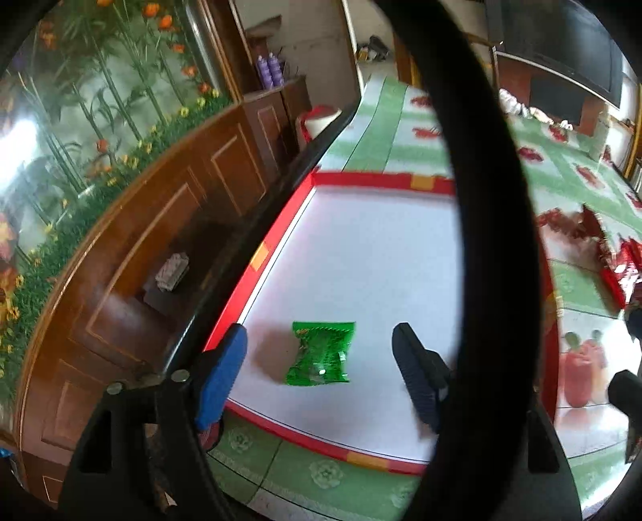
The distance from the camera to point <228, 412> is 16.0 centimetres.
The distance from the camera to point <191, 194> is 88.2 centimetres.
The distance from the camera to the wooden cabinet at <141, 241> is 68.4 centimetres.
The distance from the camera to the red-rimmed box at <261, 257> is 22.3 centimetres.
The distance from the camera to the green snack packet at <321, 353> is 15.5 centimetres.
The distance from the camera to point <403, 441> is 12.3 centimetres.
